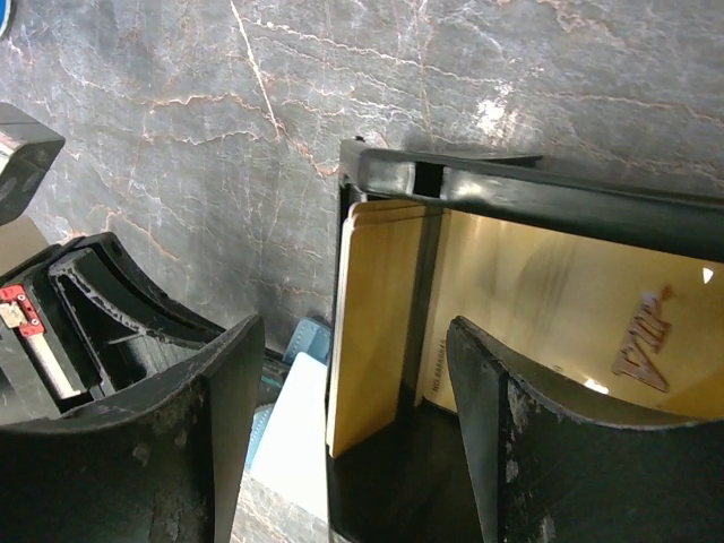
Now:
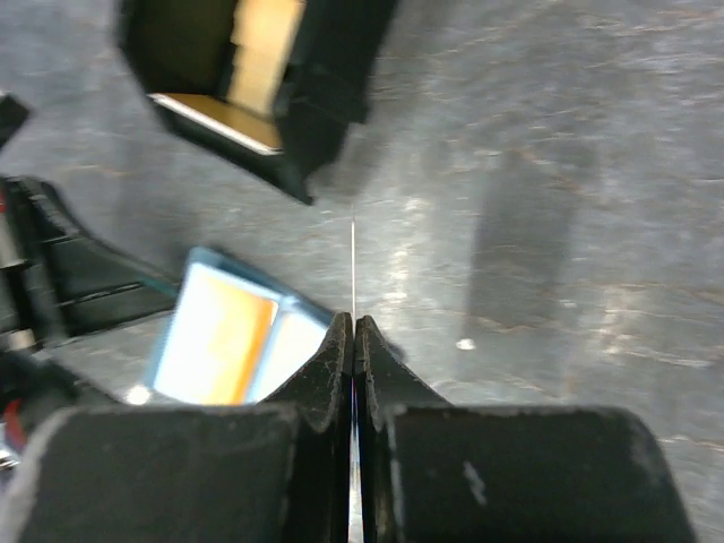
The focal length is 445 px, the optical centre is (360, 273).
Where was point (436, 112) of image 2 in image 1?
hidden
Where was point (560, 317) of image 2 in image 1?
out of view
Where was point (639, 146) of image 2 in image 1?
out of view
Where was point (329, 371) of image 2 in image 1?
on the gripper
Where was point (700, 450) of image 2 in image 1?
out of view
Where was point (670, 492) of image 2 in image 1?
on the gripper
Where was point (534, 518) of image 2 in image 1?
on the gripper
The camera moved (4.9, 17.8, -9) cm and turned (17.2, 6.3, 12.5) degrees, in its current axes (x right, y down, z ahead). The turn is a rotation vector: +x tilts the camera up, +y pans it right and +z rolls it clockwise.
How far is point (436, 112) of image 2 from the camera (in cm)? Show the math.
Match in image 1: hidden, so can't triangulate
Depth by eye ≈ 23.8 cm
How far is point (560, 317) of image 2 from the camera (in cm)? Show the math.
Match in image 1: out of view, so can't triangulate
Depth by eye ≈ 22.0 cm
